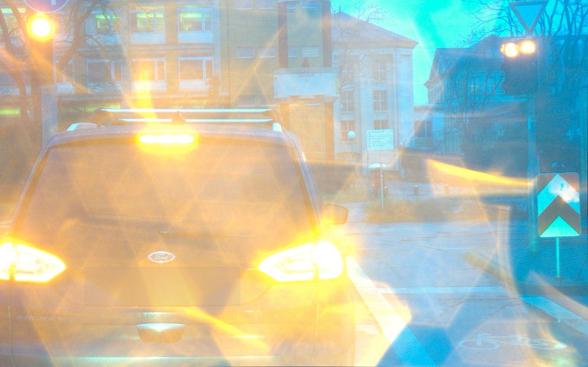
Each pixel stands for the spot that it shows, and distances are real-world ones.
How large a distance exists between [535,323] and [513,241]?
3.24ft

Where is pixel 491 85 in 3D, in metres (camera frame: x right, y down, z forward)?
(2.38, -1.11, 12.48)

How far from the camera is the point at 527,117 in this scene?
1250cm

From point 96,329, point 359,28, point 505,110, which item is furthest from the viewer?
point 359,28

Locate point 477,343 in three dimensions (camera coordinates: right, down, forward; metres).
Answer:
(2.20, 1.93, 12.42)

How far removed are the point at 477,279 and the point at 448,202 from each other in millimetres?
970

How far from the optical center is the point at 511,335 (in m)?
12.4

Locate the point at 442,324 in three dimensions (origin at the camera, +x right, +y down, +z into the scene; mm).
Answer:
(1789, 1719, 12499)

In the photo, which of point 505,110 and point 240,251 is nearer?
point 240,251

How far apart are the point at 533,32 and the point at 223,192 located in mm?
11447

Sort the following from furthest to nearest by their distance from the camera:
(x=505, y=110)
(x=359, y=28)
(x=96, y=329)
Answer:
1. (x=359, y=28)
2. (x=505, y=110)
3. (x=96, y=329)

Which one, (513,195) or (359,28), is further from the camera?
(359,28)

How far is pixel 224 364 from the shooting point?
471 centimetres

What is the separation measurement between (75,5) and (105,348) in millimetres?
8620

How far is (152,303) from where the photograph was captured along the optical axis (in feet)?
15.3

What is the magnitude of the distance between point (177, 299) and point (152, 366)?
1.03 ft

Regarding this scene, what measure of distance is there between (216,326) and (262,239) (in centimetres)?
44

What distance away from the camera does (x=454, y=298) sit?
12592 millimetres

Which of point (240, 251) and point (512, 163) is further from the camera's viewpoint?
point (512, 163)

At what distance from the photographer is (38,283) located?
15.4ft

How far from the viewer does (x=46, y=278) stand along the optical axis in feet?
15.7

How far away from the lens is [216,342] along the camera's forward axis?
4676mm

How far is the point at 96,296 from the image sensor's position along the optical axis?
15.4ft
